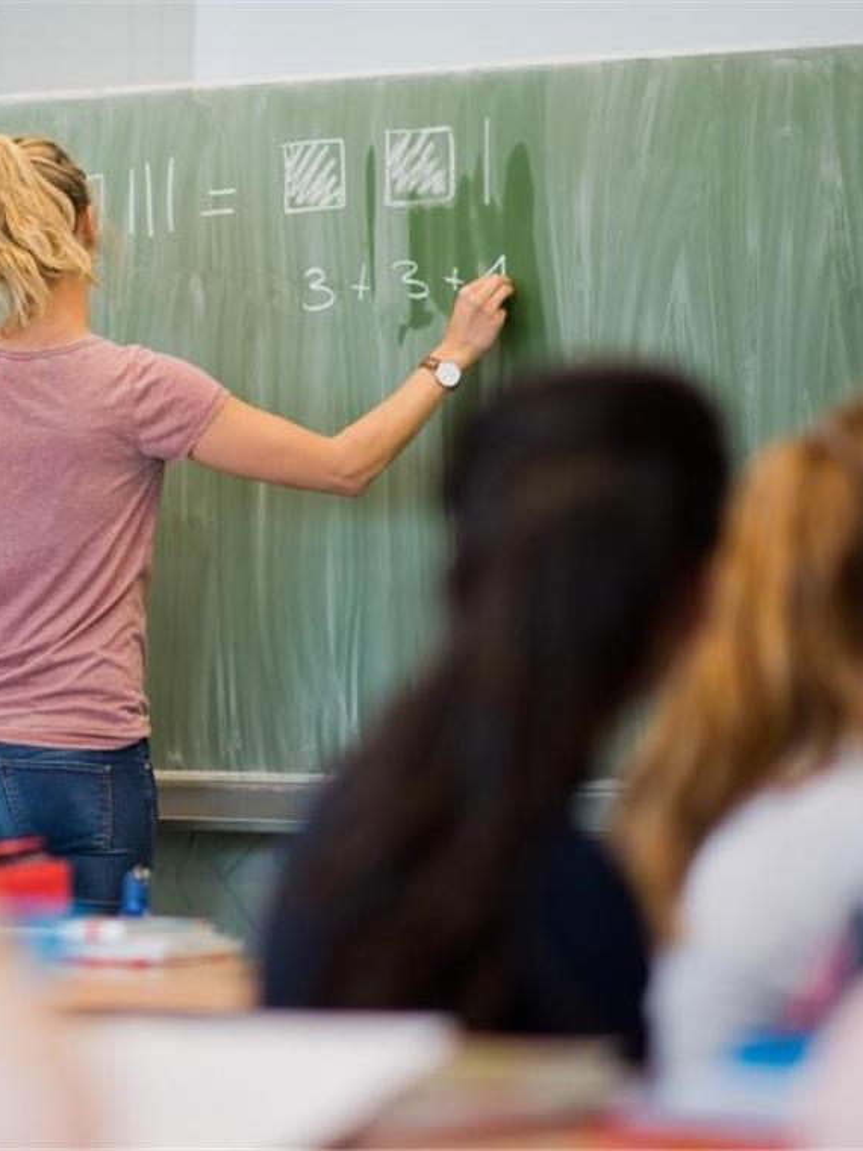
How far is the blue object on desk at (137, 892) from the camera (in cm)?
525.4
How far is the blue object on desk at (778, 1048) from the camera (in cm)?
455.6
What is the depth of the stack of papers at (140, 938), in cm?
495.2
